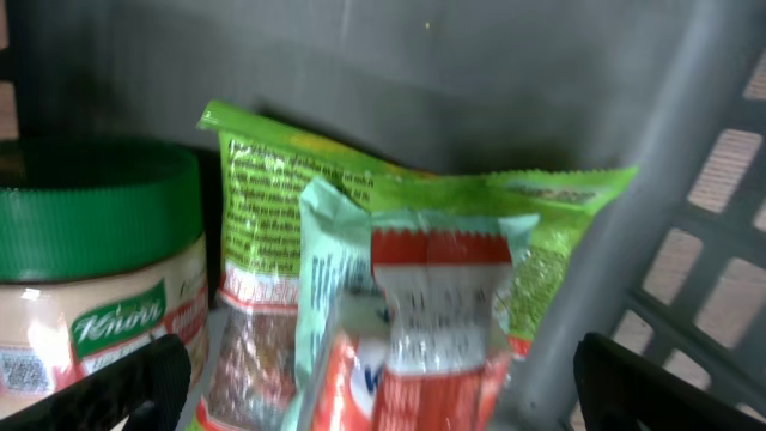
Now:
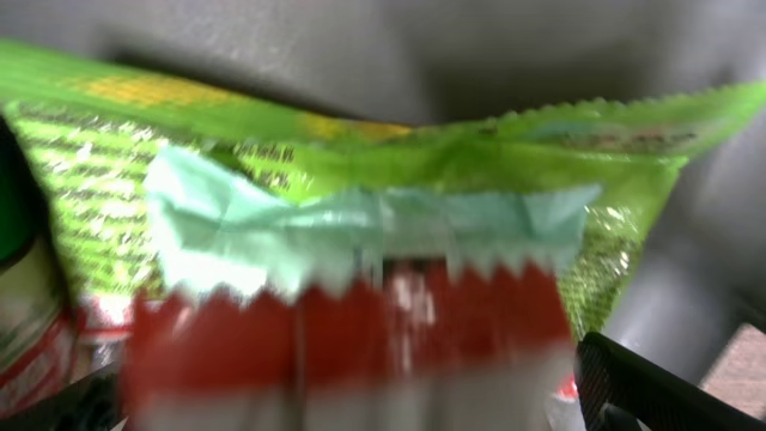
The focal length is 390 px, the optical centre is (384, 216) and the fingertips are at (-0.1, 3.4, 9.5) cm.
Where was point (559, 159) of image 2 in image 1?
[520, 201]
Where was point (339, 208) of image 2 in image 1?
[397, 218]
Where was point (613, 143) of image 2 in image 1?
[550, 194]
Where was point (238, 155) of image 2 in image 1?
[343, 181]
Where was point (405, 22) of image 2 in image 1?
[438, 111]
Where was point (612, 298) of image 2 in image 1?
[550, 291]
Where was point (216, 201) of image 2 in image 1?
[332, 209]
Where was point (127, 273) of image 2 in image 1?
[256, 252]
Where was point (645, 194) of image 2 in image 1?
[569, 226]
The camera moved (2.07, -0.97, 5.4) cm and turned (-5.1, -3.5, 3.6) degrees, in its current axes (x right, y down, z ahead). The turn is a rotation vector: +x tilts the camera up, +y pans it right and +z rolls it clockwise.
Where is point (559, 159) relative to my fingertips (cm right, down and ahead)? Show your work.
Same point in image 1: (520, 201)
Lens distortion: small, but the point shifts too little to triangulate reliably
Depth ≈ 8.3 cm
Right of the camera = (x − centre x) × depth ÷ focal length = (559 − 384) × 8.3 ÷ 390 = 3.7 cm
Down from the camera = (y − centre y) × depth ÷ focal length = (159 − 216) × 8.3 ÷ 390 = -1.2 cm
Offset = (right, down, depth) − fingertips = (3.7, -1.2, 8.3) − (-0.1, 3.4, 9.5) = (3.8, -4.6, -1.2) cm
Between the fingers? no
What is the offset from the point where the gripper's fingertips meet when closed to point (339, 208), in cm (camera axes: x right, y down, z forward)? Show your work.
Same point in image 1: (397, 218)
Lens distortion: small
With the camera's turn undone = (397, 218) rotated by (5.1, 3.5, -3.6) degrees = (420, 182)
Shift in x = 420 − 339 = 81 px
Pixels from centre = 420 − 384 = 36 px
Depth = (focal length × move right − pixels from centre × move ahead) ÷ shift = (390 × 2.07 − 36 × 5.4) ÷ 81 = (807.3 − 194.4) ÷ 81 = 612.9 ÷ 81 = 7.6 cm
Right of the camera = (x − centre x) × depth ÷ focal length = (339 − 384) × 7.6 ÷ 390 = -0.9 cm
Down from the camera = (y − centre y) × depth ÷ focal length = (208 − 216) × 7.6 ÷ 390 = -0.2 cm
Offset = (right, down, depth) − fingertips = (-0.9, -0.2, 7.6) − (-0.1, 3.4, 9.5) = (-0.8, -3.6, -1.9) cm
Between the fingers? no
